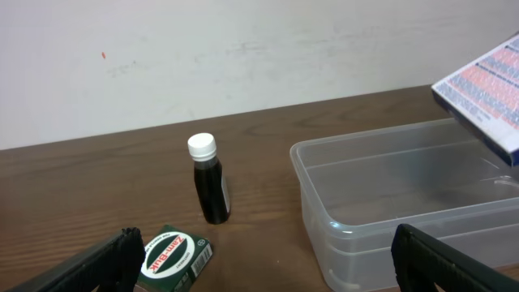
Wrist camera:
(1) how wide would u say the white cap located at <200, 142> is
Give it in cm. A rough figure will do.
Solution: 3 cm or so.
(2) Depth of the green Zam-Buk box located at <179, 252> from the viewer? Give it in cm. A rough figure will do.
Solution: Around 28 cm.
(3) the depth at the white cap located at <200, 142>? Give it in cm. A rough figure will do.
Solution: 30 cm.
